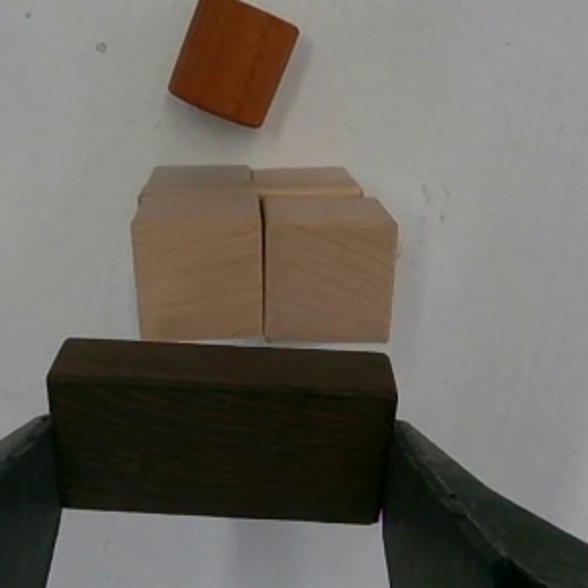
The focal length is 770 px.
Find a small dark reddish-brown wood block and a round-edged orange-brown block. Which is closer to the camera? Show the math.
Small dark reddish-brown wood block: at (208, 430), depth ≈ 13.6 cm
Round-edged orange-brown block: at (236, 51), depth ≈ 20.4 cm
Depths: 13.6 < 20.4
Closer: small dark reddish-brown wood block
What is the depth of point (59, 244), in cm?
25.1
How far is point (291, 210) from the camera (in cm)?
18.6
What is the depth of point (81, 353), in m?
0.141
